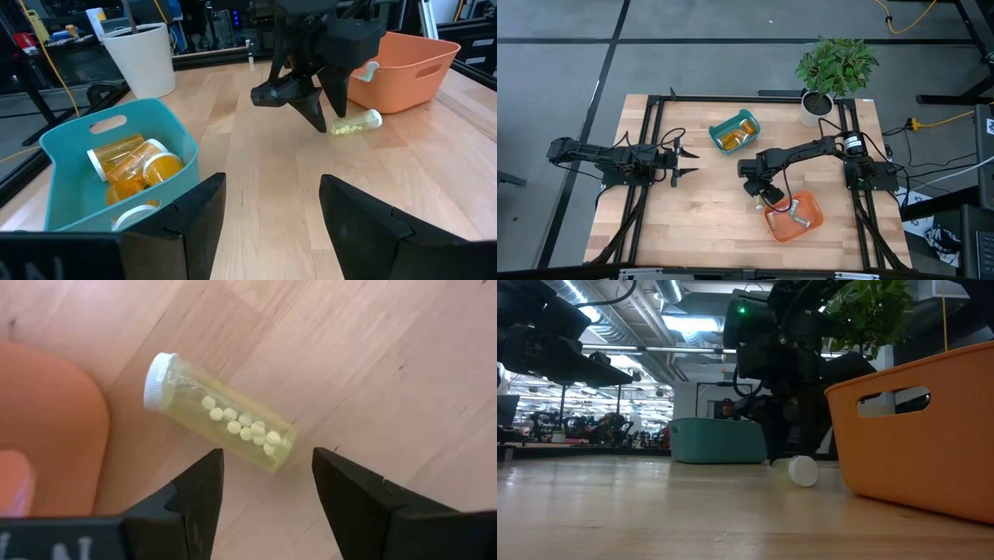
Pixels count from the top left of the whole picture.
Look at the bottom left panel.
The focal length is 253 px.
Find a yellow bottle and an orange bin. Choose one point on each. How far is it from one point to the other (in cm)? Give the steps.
Yellow bottle: at (221, 423), depth ≈ 10.8 cm
Orange bin: at (47, 428), depth ≈ 8.3 cm
Gap across the image ≈ 5.6 cm
Depth gap = 10.8 − 8.3 = 2.5 cm
Distance = √(gap across the image² + depth gap²) = √(5.6² + 2.5²) = 6.1 cm
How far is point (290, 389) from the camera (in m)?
0.12
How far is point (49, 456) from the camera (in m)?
0.08
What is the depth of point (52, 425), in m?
0.09
